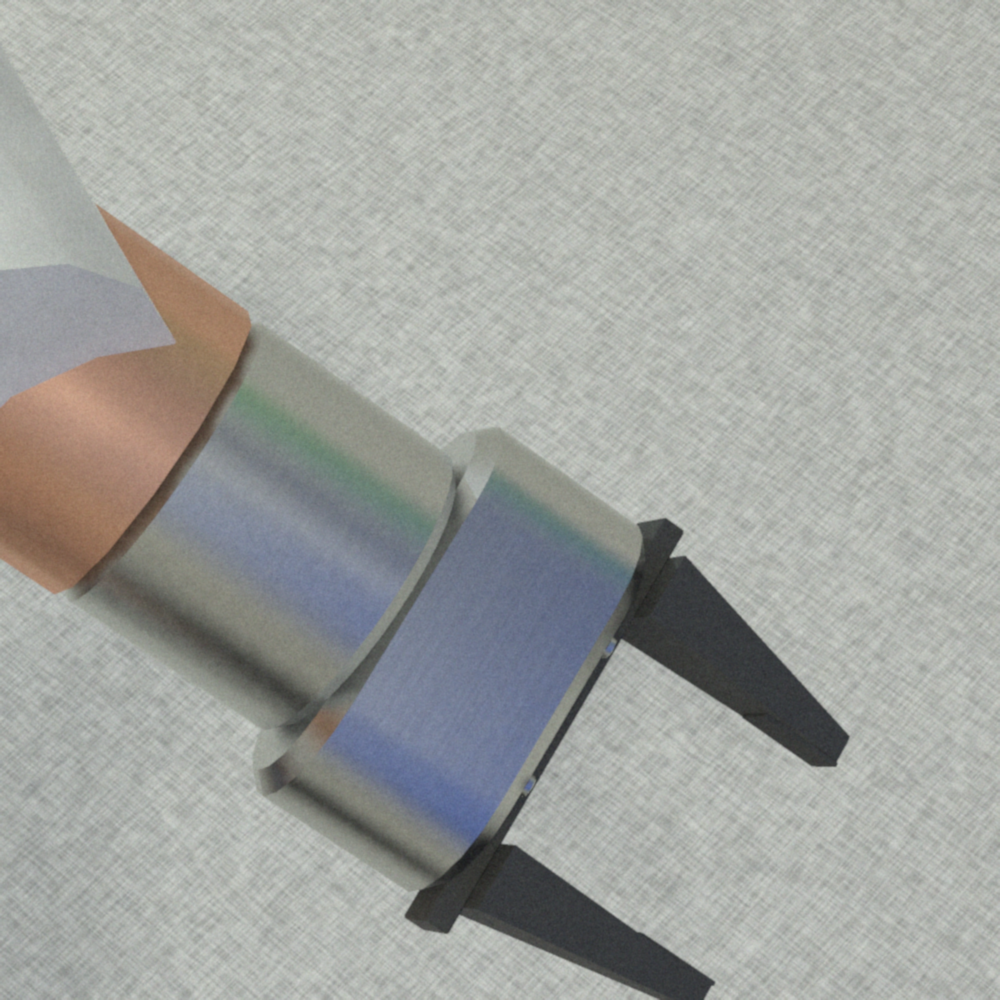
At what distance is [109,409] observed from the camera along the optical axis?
0.567 meters

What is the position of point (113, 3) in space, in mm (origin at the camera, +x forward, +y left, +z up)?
(1777, 233, 300)

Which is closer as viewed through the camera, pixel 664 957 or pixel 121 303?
pixel 121 303

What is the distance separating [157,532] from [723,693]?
0.465ft

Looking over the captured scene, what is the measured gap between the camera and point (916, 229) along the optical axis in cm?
167.7

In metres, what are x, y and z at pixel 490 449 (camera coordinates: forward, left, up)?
(0.613, 0.002, 0.011)

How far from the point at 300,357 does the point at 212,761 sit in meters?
0.918

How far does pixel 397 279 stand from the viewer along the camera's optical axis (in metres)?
1.662

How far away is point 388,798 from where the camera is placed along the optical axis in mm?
596

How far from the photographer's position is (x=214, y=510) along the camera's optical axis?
0.574 meters

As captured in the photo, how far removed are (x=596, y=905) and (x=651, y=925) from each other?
837 millimetres

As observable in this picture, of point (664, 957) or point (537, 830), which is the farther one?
point (537, 830)

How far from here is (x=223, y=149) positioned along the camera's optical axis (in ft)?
5.624

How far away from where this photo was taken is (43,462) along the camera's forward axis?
56.8 cm

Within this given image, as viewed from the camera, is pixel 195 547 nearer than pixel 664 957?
Yes

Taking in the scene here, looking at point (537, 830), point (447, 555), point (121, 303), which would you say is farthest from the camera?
point (537, 830)

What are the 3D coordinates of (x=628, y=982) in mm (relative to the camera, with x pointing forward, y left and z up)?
(630, -28, -103)

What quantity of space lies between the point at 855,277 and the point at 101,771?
0.509 metres

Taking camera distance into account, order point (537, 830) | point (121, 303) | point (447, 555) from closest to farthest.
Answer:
1. point (121, 303)
2. point (447, 555)
3. point (537, 830)

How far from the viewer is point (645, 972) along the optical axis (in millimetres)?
624

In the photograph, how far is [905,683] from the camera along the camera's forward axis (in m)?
1.517

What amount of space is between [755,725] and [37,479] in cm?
17.6

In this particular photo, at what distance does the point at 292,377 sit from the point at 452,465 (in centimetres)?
4.1
